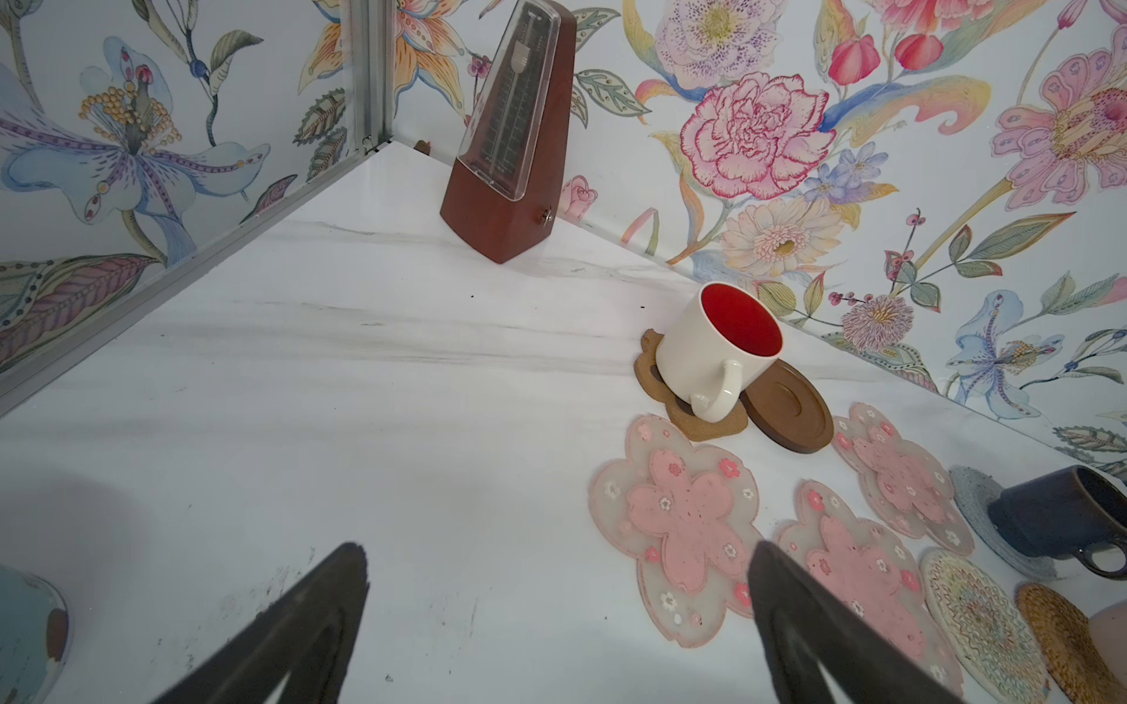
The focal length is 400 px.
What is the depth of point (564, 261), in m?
0.456
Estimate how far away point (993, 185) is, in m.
0.432
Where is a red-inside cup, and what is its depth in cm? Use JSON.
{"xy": [737, 314], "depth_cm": 36.5}
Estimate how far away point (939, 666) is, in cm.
29.5
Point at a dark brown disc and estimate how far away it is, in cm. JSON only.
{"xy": [784, 404], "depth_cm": 41.7}
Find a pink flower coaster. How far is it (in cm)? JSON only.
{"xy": [675, 500], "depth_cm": 31.1}
